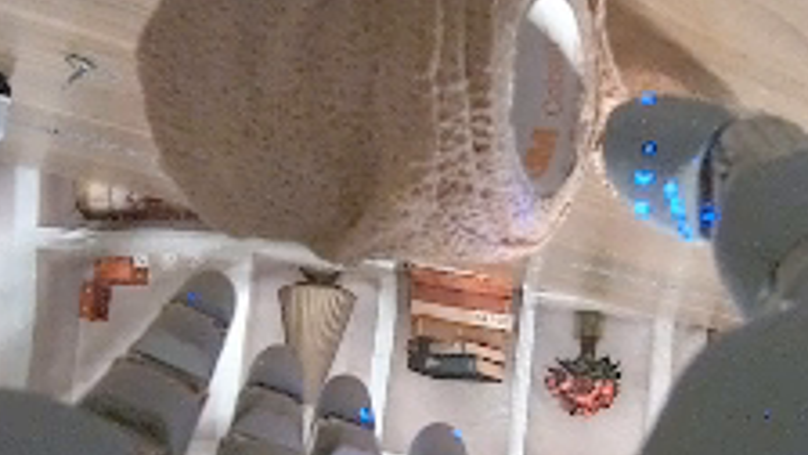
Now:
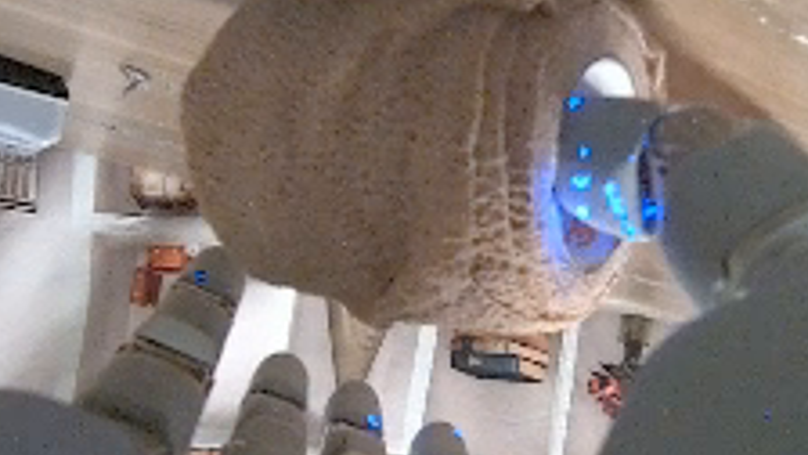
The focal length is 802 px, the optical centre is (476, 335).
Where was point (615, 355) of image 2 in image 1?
[570, 350]
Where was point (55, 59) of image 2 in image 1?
out of view
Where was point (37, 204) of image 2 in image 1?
out of view
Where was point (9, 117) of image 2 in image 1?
out of view
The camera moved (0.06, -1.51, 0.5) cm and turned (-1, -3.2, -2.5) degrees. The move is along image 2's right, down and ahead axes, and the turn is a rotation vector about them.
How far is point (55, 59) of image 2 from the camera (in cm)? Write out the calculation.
Same point in image 1: out of view, so can't triangulate
Depth by eye ≈ 33.3 cm
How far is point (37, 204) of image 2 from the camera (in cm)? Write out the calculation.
Same point in image 1: out of view, so can't triangulate
Depth by eye ≈ 74.0 cm
